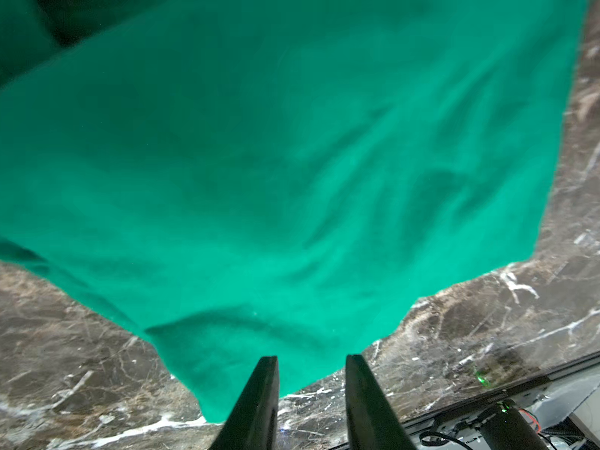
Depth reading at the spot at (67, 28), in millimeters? roughly 86 millimetres
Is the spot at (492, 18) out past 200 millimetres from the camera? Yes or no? no
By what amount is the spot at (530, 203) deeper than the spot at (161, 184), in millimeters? roughly 38 millimetres
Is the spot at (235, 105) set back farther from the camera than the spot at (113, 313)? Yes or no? no
